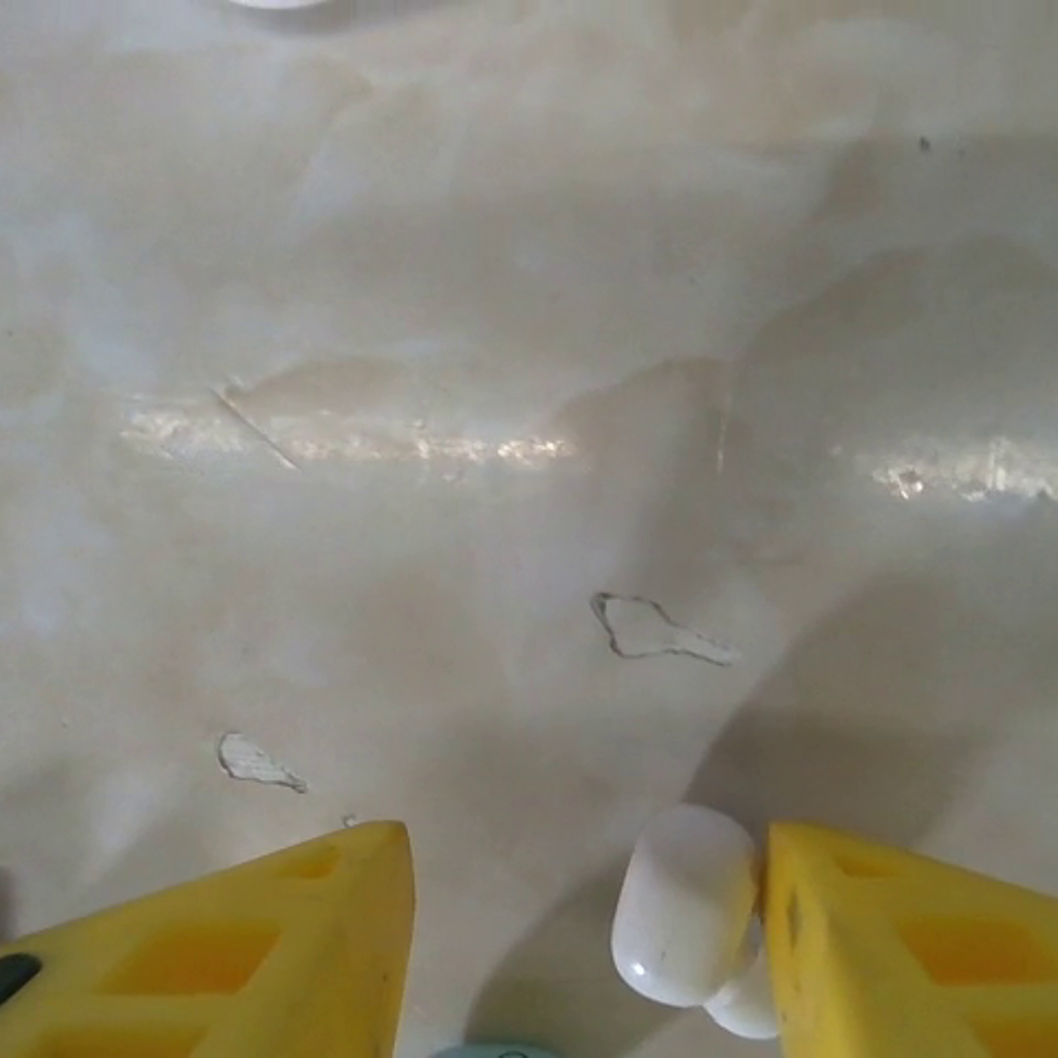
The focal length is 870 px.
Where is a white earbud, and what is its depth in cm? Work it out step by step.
Location: (691, 904)
Opposite edges: (674, 808), (695, 1005)
Span in pixels = sqrt((695 - 674)^2 + (1005 - 808)^2) = 198 px
Real span: about 2.1 cm
Depth = focal length * real span / span in pixels = 870 * 2.1 / 198 = 9.2 cm
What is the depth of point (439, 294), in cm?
9.7
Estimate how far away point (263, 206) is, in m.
0.098
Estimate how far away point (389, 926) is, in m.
0.084
